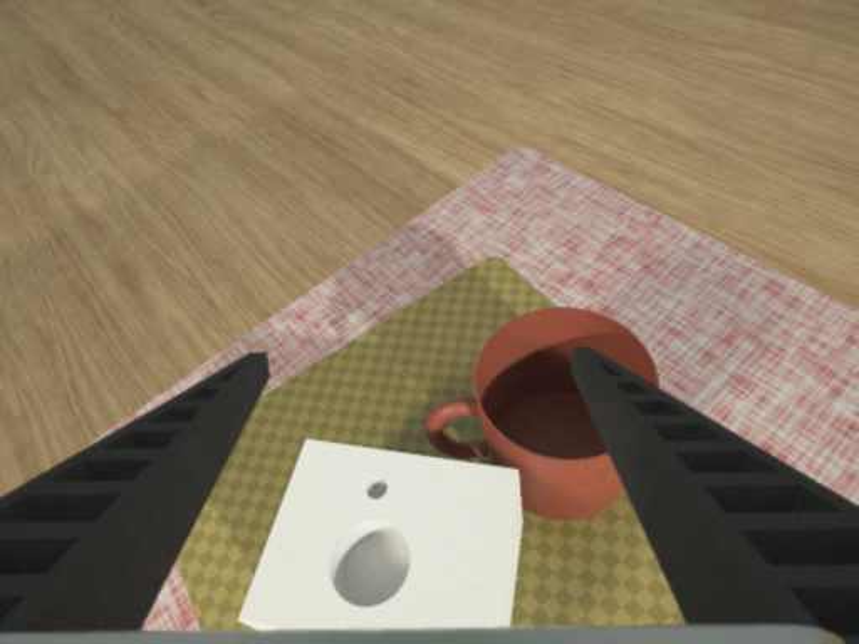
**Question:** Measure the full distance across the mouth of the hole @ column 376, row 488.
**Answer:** 1 centimeter

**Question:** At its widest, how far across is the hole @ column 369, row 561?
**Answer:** 4 centimeters

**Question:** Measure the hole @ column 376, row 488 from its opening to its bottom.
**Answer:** 1 centimeter

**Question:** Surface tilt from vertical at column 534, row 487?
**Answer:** 2°

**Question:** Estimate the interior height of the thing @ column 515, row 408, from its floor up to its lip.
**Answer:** 9 centimeters

